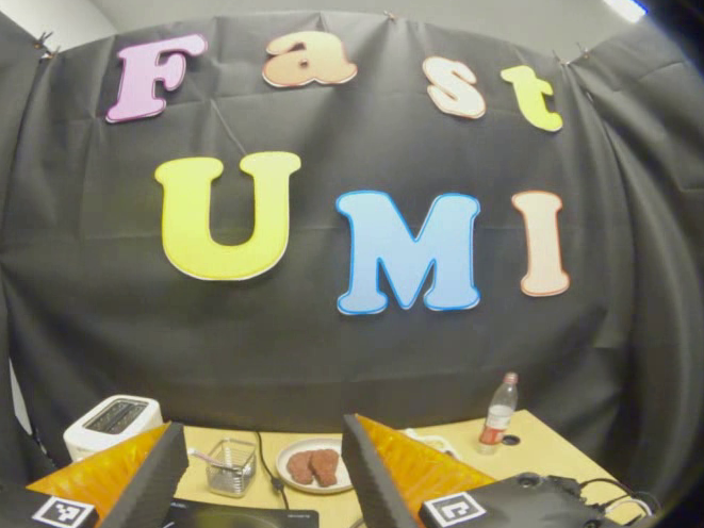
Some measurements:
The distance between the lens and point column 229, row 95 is 81 cm.
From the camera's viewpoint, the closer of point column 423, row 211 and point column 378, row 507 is point column 378, row 507.
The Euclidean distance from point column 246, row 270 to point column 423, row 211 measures 49 cm.
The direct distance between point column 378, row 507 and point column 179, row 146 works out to 95 cm.
